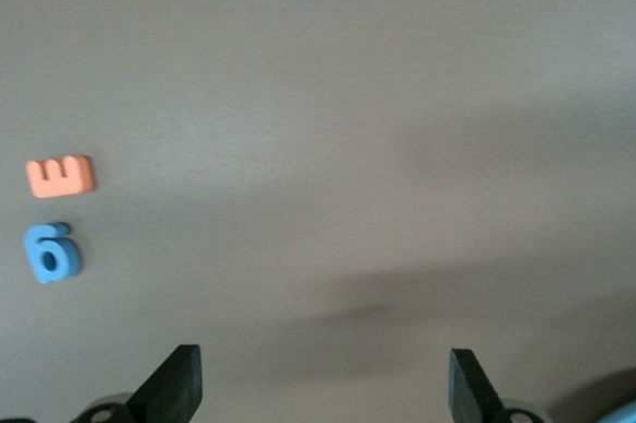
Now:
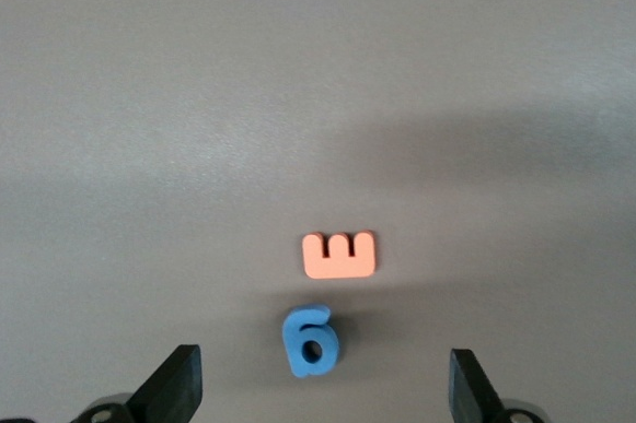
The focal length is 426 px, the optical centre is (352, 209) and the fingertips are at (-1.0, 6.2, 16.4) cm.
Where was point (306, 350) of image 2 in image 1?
[45, 260]
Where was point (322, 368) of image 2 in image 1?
[59, 275]
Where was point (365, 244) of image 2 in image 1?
[72, 166]
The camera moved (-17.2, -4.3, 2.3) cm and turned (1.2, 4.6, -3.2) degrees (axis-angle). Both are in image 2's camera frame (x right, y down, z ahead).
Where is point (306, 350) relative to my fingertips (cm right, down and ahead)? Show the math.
Match in image 1: (45, 260)
Lens distortion: small
Without the rotation = (45, 260) rotated by (-1.2, -4.6, 3.2) degrees = (-14, 253)
Disparity in x = -14 - 306 = -320 px
Pixels from centre = -14 - 352 = -366 px
Depth = (focal length * move right - pixels from centre * move ahead) / disparity = (426 * (-17.2) - (-366) * 2.3) / (-320) = (-7327.2 - (-841.8)) / (-320) = -6485.4 / (-320) = 20.3 cm
Right of the camera = (x - centre x) * depth / focal length = (306 - 352) * 20.3 / 426 = -2.2 cm
Down from the camera = (y - centre y) * depth / focal length = (350 - 209) * 20.3 / 426 = 6.7 cm
From the fingertips = (right, down, depth) - fingertips = (-2.2, 6.7, 20.3) - (-1.0, 6.2, 16.4) = (-1.2, 0.5, 3.9) cm
Between the fingers? no
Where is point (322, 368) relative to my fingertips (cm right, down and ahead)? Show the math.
Match in image 1: (59, 275)
Lens distortion: small
Without the rotation = (59, 275) rotated by (-1.2, -4.6, 3.2) degrees = (1, 270)
Disparity in x = 1 - 322 = -321 px
Pixels from centre = 1 - 352 = -351 px
Depth = (focal length * move right - pixels from centre * move ahead) / disparity = (426 * (-17.2) - (-351) * 2.3) / (-321) = (-7327.2 - (-807.3)) / (-321) = -6519.9 / (-321) = 20.3 cm
Right of the camera = (x - centre x) * depth / focal length = (322 - 352) * 20.3 / 426 = -1.4 cm
Down from the camera = (y - centre y) * depth / focal length = (368 - 209) * 20.3 / 426 = 7.6 cm
From the fingertips = (right, down, depth) - fingertips = (-1.4, 7.6, 20.3) - (-1.0, 6.2, 16.4) = (-0.4, 1.4, 3.9) cm
Between the fingers? no
